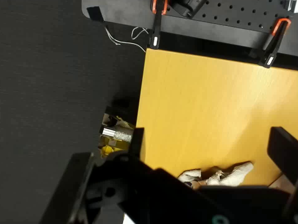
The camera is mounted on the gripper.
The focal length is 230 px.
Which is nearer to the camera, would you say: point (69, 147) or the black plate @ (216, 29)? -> The black plate @ (216, 29).
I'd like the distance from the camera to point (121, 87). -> 1.48 metres.
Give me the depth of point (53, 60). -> 1.40 metres.
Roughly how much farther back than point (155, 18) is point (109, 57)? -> 0.91 metres.
